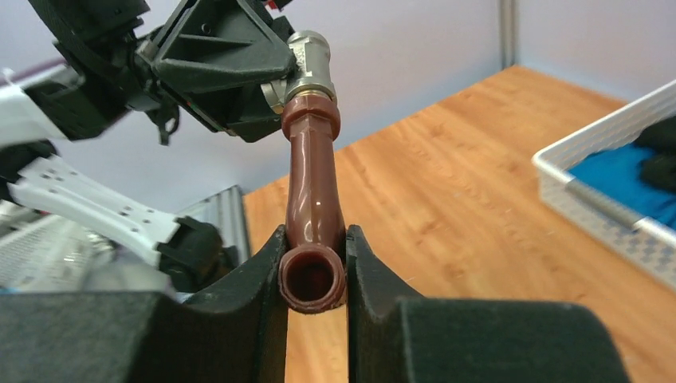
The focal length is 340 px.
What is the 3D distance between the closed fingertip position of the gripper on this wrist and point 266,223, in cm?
54.1

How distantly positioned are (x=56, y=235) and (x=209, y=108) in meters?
0.811

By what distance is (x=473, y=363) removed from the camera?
0.101 feet

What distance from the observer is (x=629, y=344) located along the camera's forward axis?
338mm

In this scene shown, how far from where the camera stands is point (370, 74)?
753mm

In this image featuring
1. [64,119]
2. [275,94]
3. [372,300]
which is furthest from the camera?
[64,119]

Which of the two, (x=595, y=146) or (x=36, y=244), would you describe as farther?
(x=36, y=244)

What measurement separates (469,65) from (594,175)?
0.458 metres

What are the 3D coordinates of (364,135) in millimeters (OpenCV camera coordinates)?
(72, -130, 828)

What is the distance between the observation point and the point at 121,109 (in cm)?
29.8

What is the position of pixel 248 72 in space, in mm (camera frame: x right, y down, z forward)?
(-43, -58, 170)

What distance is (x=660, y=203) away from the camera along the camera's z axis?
39.3 cm

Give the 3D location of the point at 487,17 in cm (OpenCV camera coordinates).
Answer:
(34.3, -38.7, 76.4)

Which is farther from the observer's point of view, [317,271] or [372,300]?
[317,271]

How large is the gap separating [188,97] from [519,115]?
644mm

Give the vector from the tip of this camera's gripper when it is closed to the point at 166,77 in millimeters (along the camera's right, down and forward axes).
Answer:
(-89, -82, 42)

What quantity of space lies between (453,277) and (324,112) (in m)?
0.374

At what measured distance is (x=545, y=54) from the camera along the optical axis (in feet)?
2.394

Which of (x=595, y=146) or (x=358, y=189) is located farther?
(x=358, y=189)

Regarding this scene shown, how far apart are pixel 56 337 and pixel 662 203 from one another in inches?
21.33

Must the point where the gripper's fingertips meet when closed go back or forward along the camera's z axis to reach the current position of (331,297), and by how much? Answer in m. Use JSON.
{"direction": "back", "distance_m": 0.046}

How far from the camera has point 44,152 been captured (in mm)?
445

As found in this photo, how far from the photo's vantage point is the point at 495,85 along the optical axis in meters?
0.767

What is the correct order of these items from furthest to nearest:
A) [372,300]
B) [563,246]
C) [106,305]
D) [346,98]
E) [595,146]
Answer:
[346,98] > [595,146] > [563,246] > [372,300] > [106,305]

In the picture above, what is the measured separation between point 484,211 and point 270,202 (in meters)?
0.414

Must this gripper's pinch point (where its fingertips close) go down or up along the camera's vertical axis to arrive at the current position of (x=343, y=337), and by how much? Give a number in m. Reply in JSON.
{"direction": "down", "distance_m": 0.172}

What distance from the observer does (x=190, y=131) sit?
0.715m
